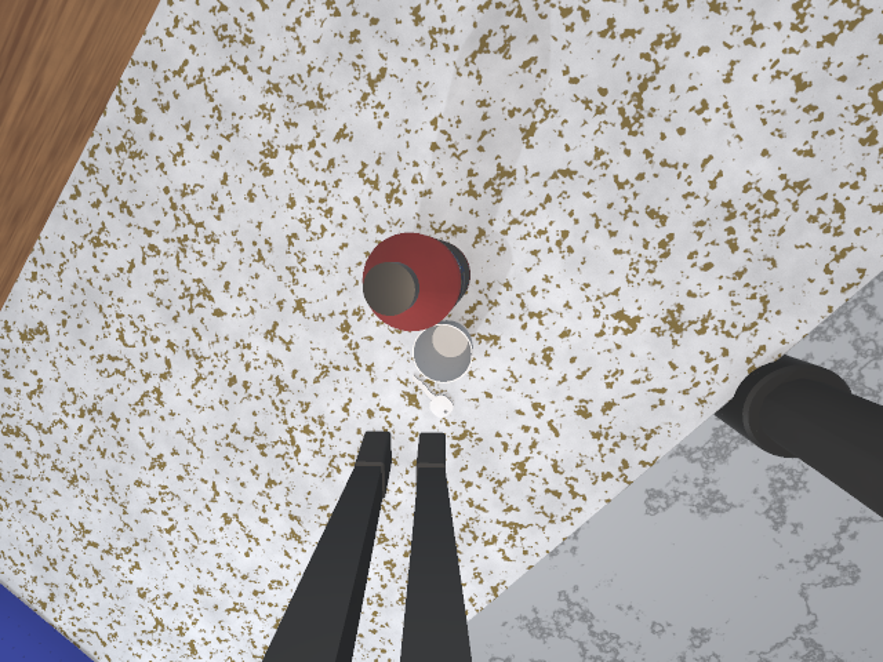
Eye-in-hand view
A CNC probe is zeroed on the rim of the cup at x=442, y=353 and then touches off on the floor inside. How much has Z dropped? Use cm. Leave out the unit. 5.8
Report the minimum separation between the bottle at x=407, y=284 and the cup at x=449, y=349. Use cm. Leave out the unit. 0.6
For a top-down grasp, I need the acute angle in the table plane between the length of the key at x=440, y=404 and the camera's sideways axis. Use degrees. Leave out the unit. 47
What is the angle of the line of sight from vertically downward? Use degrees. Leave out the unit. 13
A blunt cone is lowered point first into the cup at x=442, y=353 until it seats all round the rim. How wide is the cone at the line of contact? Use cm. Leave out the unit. 5.1
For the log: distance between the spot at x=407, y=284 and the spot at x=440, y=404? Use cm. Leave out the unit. 22.3
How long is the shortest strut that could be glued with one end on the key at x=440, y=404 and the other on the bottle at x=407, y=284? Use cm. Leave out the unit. 7.3
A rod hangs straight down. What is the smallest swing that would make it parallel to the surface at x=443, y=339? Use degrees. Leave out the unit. 90
